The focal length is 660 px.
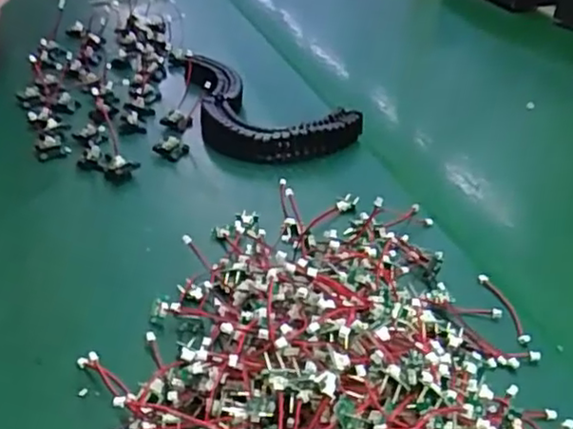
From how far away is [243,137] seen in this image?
522 millimetres

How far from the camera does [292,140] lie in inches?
20.30

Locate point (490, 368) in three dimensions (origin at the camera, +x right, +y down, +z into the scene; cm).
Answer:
(10.4, 7.9, 34.2)

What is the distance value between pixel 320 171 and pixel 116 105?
0.662ft

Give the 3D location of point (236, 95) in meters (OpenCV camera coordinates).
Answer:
(-0.045, -0.106, 0.580)

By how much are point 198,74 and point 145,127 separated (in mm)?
102

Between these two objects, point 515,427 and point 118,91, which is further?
point 118,91

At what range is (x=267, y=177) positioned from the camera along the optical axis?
50.4cm

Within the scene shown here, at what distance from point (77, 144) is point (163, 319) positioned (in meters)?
0.229

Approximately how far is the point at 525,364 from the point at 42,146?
1.290ft

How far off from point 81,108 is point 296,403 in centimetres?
40.3

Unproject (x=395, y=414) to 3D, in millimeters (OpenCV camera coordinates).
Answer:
(44, 80, 268)

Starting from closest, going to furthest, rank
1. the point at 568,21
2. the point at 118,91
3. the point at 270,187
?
the point at 270,187, the point at 118,91, the point at 568,21

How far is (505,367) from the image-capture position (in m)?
0.344

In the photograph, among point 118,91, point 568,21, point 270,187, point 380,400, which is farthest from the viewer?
point 568,21

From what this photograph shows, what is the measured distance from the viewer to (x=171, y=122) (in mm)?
563

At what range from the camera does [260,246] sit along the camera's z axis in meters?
0.414

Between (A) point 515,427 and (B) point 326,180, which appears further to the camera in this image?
(B) point 326,180

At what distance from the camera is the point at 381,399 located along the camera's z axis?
27.0 centimetres

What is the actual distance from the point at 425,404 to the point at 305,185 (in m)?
0.272

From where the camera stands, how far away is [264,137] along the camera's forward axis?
516mm

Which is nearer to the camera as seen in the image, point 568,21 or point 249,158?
point 249,158

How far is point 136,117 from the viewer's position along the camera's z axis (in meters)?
0.564
